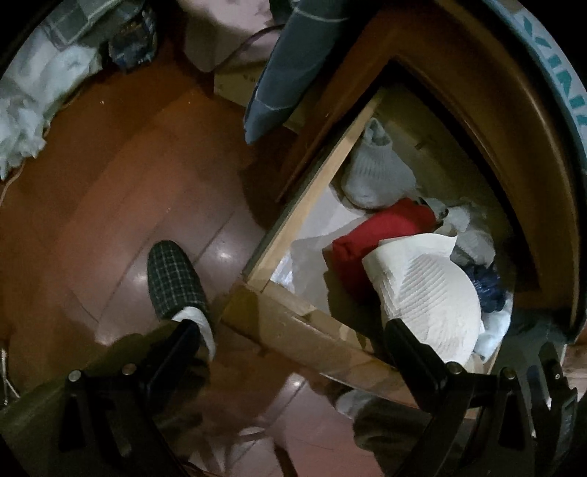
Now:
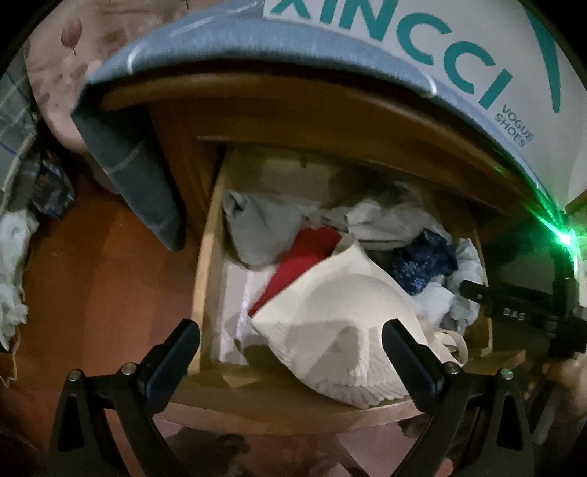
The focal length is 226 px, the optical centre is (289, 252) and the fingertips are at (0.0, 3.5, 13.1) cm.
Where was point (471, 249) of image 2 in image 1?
[510, 303]
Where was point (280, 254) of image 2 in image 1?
[381, 206]
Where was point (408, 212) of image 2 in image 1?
[484, 241]
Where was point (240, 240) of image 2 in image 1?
[362, 168]
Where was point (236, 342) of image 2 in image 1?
[294, 268]
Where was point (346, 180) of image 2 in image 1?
[445, 185]
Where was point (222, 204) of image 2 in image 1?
[365, 125]
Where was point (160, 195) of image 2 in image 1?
[298, 78]
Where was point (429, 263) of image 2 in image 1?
[489, 291]
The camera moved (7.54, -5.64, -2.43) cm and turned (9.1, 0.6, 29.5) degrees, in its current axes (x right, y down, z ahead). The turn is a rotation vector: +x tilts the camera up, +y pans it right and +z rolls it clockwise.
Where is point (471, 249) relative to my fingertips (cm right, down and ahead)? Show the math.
In image 1: (510, 303)
Lens distortion: too large to triangulate
Depth by eye: about 22.1 cm
Right of the camera: about 23.5 cm
Down from the camera: about -0.4 cm
From the fingertips = (right, down, depth) - fingertips = (23.5, -0.4, 22.1) - (0.0, 3.5, 13.1) = (23.5, -3.9, 9.0) cm
Would closing now pinch that exact spot? no
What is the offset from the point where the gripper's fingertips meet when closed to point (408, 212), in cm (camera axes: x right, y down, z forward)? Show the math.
In image 1: (484, 241)
Lens distortion: too large to triangulate
Depth by eye: about 25.0 cm
Right of the camera: about 14.7 cm
Down from the camera: about -4.9 cm
From the fingertips = (right, down, depth) - fingertips = (14.7, -4.9, 25.0) - (0.0, 3.5, 13.1) = (14.7, -8.4, 11.9) cm
Would closing now pinch that exact spot? no
